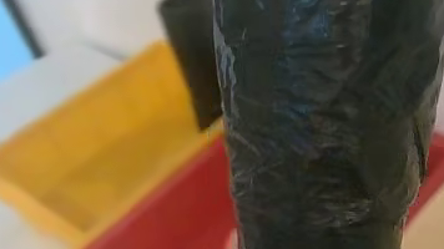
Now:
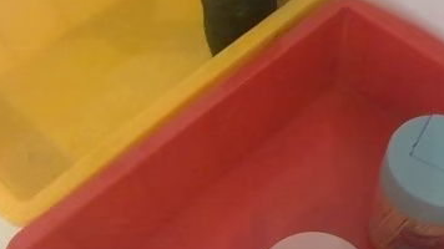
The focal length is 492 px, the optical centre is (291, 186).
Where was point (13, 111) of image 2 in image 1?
[70, 203]
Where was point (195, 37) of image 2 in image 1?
[192, 138]
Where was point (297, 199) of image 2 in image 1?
hidden
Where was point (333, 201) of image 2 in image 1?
hidden
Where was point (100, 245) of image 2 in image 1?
out of view
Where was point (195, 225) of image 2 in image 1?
out of view
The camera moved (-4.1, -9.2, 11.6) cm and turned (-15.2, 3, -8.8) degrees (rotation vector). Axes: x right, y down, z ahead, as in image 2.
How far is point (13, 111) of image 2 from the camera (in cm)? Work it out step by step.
Same point in image 1: (70, 203)
Lens distortion: small
Corrected for the turn = (70, 203) rotated by (15.2, -3, 8.8) degrees = (40, 31)
Shift in y = 31 − 111 = -80 px
Pixels from centre = 31 − 186 = -155 px
Depth = (focal length × move down − pixels from centre × move ahead) ÷ shift = (492 × (-9.2) − (-155) × 11.6) ÷ (-80) = (-4526.4 − (-1798)) ÷ (-80) = -2728.4 ÷ (-80) = 34.1 cm
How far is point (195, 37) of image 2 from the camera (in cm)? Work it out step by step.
Same point in image 1: (192, 138)
Lens distortion: small
Corrected for the turn = (192, 138) rotated by (15.2, -3, 8.8) degrees = (177, -20)
Shift in y = -20 − 37 = -57 px
Pixels from centre = -20 − 186 = -206 px
Depth = (focal length × move down − pixels from centre × move ahead) ÷ shift = (492 × (-9.2) − (-206) × 11.6) ÷ (-57) = (-4526.4 − (-2389.6)) ÷ (-57) = -2136.8 ÷ (-57) = 37.5 cm
